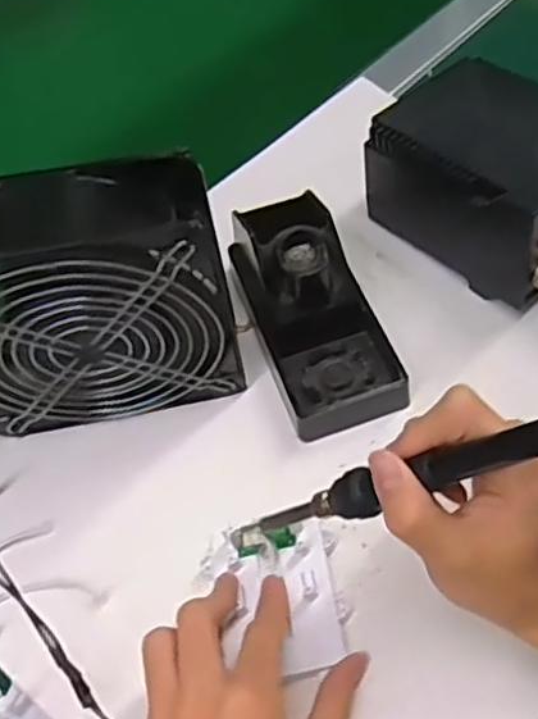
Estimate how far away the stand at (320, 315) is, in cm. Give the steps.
Edges: (271, 204), (361, 424)
True size ≈ 14.4 cm
Size in the image = √((361 − 271)² + (424 − 204)²) = 238 px
Focal length ≈ 760 px
Distance = focal length × true size ÷ size in the image = 760 × 14.4 ÷ 238 = 46.0 cm
